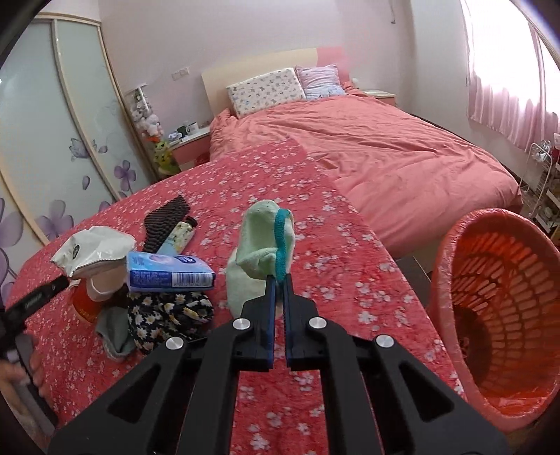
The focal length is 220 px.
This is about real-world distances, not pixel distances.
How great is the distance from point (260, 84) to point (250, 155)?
67.02 inches

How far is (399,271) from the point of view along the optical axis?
16.4 cm

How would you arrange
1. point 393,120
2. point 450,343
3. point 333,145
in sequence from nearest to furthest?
point 450,343
point 333,145
point 393,120

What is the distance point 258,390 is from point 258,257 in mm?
96

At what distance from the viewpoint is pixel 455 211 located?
1.679 feet

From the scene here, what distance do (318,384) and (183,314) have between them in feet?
0.351

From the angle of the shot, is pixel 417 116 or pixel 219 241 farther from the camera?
pixel 417 116

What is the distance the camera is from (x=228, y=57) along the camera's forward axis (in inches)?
61.70

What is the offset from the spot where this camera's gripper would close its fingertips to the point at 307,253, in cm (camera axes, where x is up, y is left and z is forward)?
(1.3, -2.4, 7.1)

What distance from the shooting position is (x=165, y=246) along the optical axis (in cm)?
22.3

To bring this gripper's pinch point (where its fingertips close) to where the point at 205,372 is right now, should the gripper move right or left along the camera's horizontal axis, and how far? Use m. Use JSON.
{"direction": "left", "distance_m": 0.023}

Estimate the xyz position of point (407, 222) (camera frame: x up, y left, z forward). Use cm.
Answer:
(1.5, -35.1, 52.6)

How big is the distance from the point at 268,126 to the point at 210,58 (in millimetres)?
1125

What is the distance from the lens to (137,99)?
56.71 inches

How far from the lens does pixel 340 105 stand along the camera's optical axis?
1.470m

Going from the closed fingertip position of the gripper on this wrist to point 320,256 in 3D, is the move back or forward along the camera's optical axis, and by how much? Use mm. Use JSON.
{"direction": "forward", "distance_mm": 66}

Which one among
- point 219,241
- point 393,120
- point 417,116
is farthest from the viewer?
point 417,116

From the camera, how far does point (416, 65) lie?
1766mm

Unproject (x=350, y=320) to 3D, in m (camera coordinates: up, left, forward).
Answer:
(-0.069, -0.052, 0.145)

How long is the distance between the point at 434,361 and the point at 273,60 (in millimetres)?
2288

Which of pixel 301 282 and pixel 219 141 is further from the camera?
pixel 219 141

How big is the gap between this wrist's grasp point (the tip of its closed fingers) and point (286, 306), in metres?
0.038

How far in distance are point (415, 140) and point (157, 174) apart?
7.868ft

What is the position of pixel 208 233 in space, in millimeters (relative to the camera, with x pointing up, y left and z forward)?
(-7, 85, 249)

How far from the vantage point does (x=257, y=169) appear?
13.45 inches

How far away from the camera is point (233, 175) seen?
0.346 m
